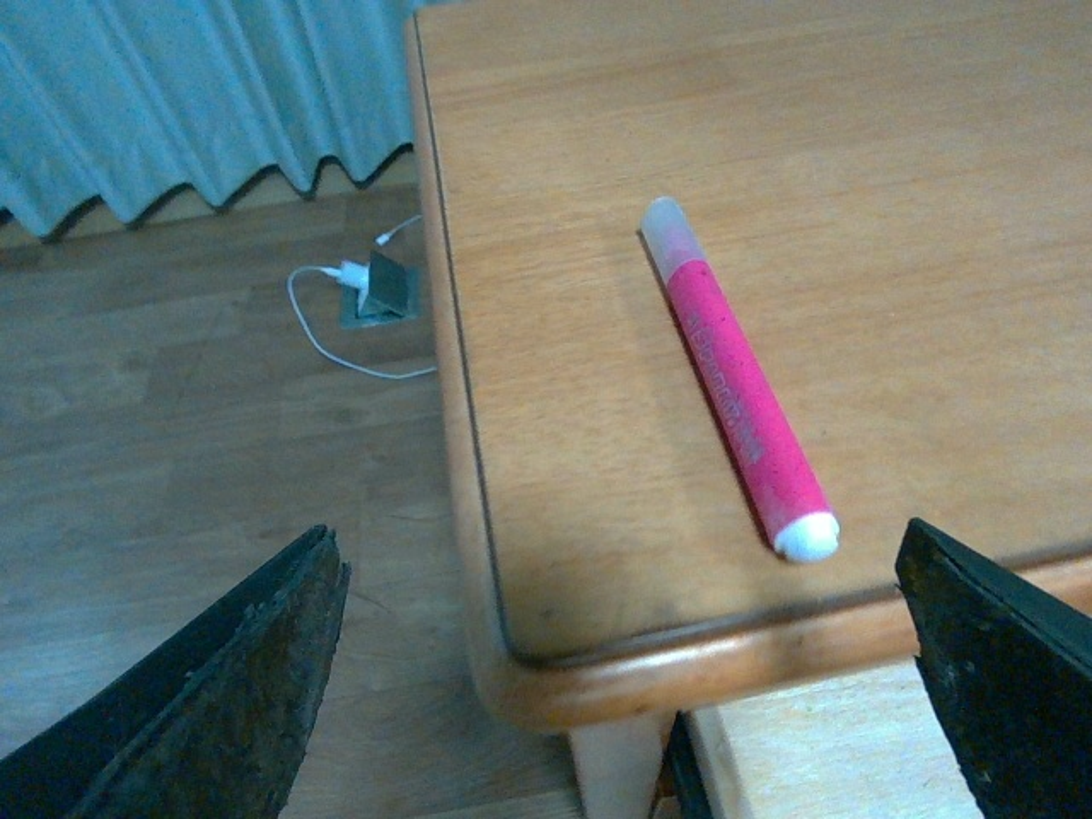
Passing an item from the spot of the plug at [354, 273] to the spot of the pink marker at [737, 381], which image direction does it move: left or right?
(A) left (B) right
(B)
A sideways reach starts at the plug at [354, 273] and ends at the pink marker at [737, 381]. Which image direction is that, left or right?
(A) right (B) left
(A)
